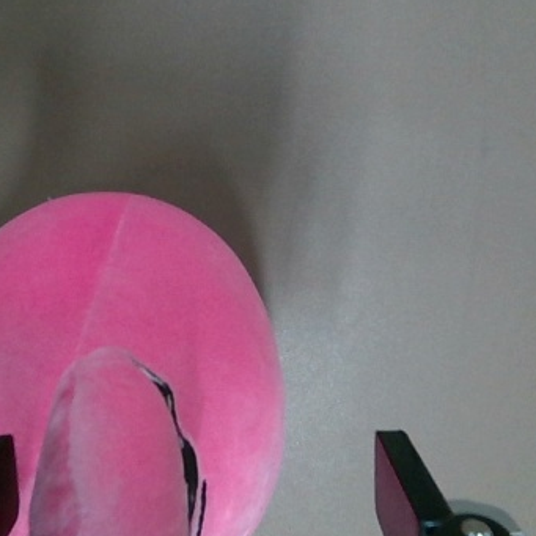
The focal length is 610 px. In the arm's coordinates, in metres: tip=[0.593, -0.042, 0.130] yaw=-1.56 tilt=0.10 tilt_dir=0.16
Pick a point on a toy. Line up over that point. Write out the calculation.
Toy: pixel (93, 379)
Going straight down, the gripper lands at: (196, 443)
Gap right in the image ≈ -0.018 m
Gap up in the image ≈ 0.027 m
Image right, in the arm's axes = (cos(yaw), sin(yaw)) = (cos(-1.56), sin(-1.56)) = (0.011, -1.000)
Image up, in the arm's axes = (-sin(yaw), cos(yaw)) = (1.000, 0.011)
Move = gap right × image right + gap up × image up = -0.018 × (0.011, -1.000) + 0.027 × (1.000, 0.011) = (0.027, 0.018) m
Target = tip + move = (0.593, -0.042) + (0.027, 0.018) = (0.620, -0.024) m
Length of the move = √(0.027² + 0.018²) = 0.032 m
Already lined up (within 0.02 m)? 0.032 ≥ 0.02, so no
